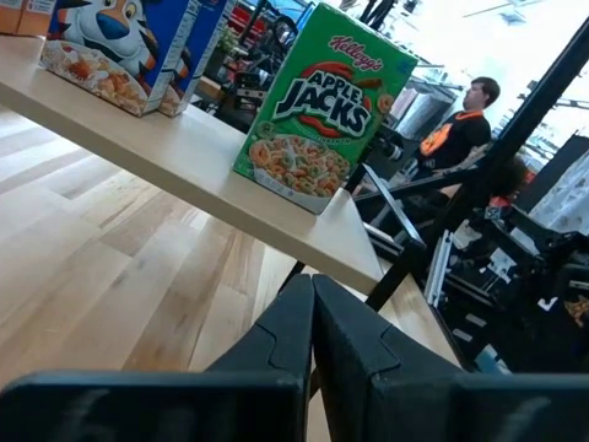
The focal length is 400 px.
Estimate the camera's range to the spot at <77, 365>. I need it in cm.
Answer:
26.0 centimetres
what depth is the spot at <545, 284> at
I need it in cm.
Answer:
88.2 centimetres
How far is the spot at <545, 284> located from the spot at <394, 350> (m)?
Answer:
0.981 metres
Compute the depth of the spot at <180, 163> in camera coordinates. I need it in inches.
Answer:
9.7 inches
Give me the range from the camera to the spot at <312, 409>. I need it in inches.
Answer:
13.6 inches
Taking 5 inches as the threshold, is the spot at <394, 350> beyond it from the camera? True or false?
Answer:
false
